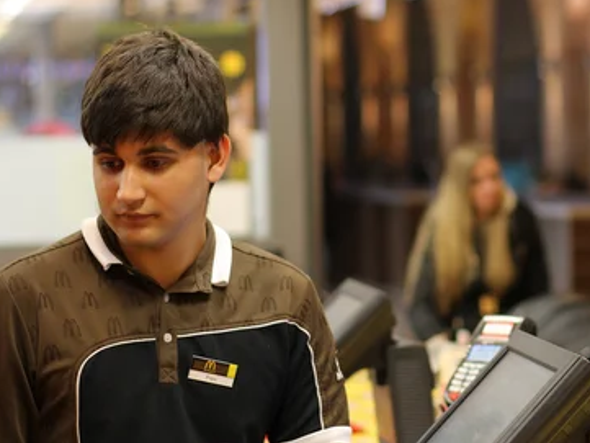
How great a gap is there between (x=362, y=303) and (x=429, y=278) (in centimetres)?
255

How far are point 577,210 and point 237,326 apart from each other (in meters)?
10.5

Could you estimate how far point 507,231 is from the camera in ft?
19.8

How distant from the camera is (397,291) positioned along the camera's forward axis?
53.7 ft

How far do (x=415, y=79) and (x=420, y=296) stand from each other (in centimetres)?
1402

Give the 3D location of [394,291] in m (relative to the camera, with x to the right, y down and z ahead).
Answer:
(1.06, 0.75, 16.42)

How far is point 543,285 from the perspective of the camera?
6.11 m

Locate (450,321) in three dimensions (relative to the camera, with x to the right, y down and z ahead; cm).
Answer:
(60, 38, 594)

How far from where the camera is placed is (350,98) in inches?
897

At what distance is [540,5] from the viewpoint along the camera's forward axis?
15.3 meters

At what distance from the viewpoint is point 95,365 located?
1936 mm

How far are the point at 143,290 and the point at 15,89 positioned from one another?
5.36 m

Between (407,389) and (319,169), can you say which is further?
(319,169)

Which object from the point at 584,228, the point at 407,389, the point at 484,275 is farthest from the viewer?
the point at 584,228

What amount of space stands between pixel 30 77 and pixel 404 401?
444 centimetres

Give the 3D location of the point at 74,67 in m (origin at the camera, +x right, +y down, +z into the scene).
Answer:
(-1.03, -0.71, 7.24)

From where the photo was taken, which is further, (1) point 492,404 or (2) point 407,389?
(2) point 407,389

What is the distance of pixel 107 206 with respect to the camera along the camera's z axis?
6.22 feet

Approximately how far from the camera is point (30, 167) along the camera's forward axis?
20.7 feet

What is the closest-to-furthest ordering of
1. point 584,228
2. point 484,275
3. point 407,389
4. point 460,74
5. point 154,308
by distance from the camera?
point 154,308
point 407,389
point 484,275
point 584,228
point 460,74

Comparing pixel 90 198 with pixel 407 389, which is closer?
pixel 407 389

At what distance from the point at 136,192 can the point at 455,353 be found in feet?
10.1

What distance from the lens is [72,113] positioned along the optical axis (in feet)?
22.5
